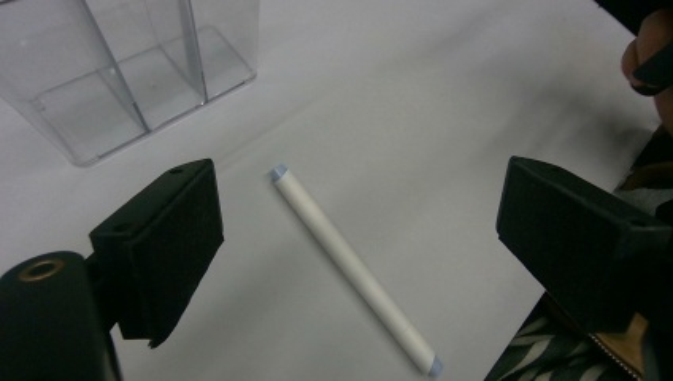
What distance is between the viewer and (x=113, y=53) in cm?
15.3

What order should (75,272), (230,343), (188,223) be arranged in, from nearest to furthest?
(75,272) < (188,223) < (230,343)

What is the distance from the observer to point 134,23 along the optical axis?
147 millimetres

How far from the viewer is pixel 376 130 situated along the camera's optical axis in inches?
9.85

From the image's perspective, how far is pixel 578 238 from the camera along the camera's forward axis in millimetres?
74

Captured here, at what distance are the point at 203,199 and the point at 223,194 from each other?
124 mm

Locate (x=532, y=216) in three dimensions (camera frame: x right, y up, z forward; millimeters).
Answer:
(50, -7, 87)

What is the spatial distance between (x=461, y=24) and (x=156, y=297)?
0.341 m

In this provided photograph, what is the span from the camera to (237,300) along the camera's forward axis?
0.612 feet

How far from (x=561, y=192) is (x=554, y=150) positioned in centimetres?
24.2

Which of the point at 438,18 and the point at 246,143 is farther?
the point at 438,18

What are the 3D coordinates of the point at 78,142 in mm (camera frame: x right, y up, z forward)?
(-137, 26, 181)

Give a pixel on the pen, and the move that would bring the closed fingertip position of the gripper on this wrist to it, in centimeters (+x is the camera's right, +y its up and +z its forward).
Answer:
[354,269], offset (0.1, -4.3, 8.8)

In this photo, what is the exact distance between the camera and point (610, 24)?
1.216 ft

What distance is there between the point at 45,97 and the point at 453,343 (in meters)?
0.240

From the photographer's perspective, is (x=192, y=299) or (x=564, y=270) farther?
(x=192, y=299)

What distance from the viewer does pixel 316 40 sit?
272 mm

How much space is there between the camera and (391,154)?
24.5cm
